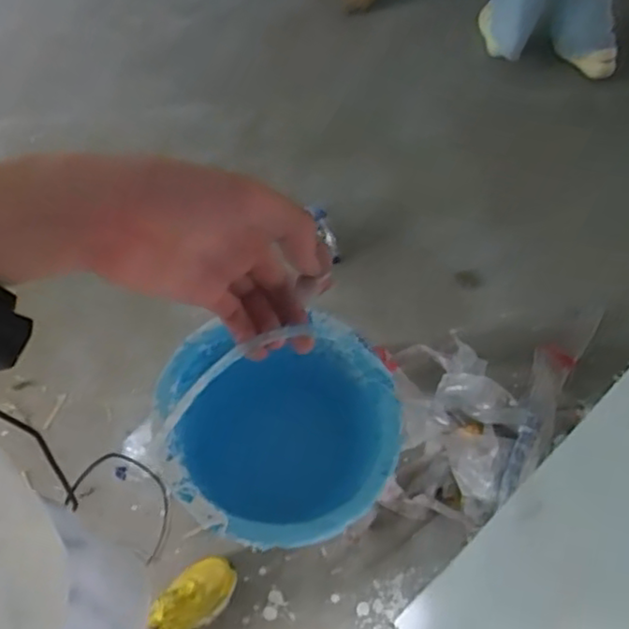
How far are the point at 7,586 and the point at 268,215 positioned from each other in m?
0.26

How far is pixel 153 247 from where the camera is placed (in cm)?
31.7

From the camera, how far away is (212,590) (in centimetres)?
133.1

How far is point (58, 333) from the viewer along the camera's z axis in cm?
169.1

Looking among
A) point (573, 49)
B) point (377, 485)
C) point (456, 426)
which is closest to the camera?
point (377, 485)

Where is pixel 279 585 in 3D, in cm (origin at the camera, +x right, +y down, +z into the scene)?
(-7.4, 57.0, 139.3)

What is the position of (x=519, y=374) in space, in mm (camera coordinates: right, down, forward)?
(503, 148, 1627)

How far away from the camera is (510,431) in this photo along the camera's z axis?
1297 mm

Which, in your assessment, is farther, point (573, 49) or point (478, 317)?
point (573, 49)

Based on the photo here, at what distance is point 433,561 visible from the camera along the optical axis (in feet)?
4.47

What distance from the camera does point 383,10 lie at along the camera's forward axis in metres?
2.50

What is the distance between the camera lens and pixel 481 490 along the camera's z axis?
131.5cm

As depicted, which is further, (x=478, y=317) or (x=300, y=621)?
(x=478, y=317)

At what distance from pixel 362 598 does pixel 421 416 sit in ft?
1.29

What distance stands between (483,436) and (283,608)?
0.54 meters

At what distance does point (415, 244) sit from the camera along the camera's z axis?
6.115 feet

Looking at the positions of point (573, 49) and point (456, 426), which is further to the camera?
point (573, 49)

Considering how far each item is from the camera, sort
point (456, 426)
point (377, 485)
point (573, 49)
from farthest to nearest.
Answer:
point (573, 49) > point (456, 426) > point (377, 485)

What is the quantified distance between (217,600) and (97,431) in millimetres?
505

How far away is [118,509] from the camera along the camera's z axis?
146.0 centimetres

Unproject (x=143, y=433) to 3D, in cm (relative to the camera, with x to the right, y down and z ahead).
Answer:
(-39.5, 27.6, 153.1)

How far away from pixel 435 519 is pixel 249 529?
1.02 metres

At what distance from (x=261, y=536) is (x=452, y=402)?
3.208ft
